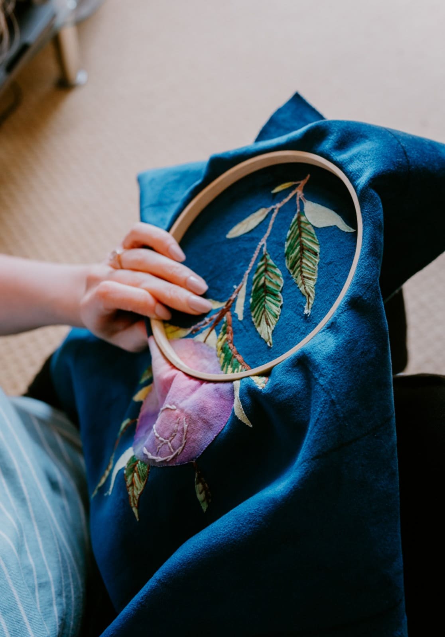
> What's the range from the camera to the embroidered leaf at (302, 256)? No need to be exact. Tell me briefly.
Estimated at 0.59 m.
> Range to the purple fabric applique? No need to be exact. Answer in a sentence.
It's about 0.59 m away.
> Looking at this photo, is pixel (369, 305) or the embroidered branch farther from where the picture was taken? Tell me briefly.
Probably the embroidered branch.
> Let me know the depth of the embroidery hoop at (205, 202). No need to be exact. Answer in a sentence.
I'd estimate 0.67 m.
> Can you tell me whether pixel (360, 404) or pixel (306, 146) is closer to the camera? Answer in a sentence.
Pixel (360, 404) sits closer.
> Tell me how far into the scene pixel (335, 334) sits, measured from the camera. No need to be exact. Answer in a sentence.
I'd estimate 0.53 m.
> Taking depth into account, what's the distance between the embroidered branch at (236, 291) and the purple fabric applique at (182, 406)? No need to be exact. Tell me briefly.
0.10 m
